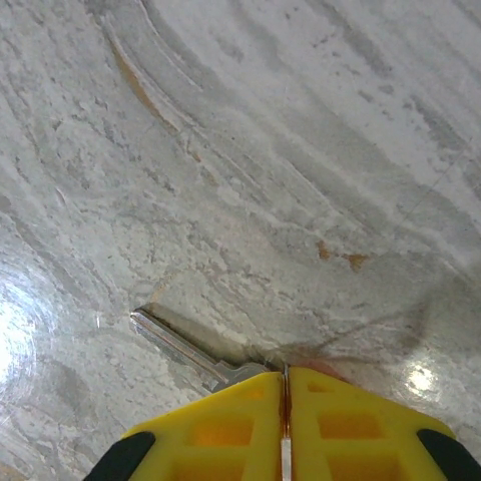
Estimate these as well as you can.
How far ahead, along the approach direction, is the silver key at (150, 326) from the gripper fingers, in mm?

20

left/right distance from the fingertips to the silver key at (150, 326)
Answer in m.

left 0.038

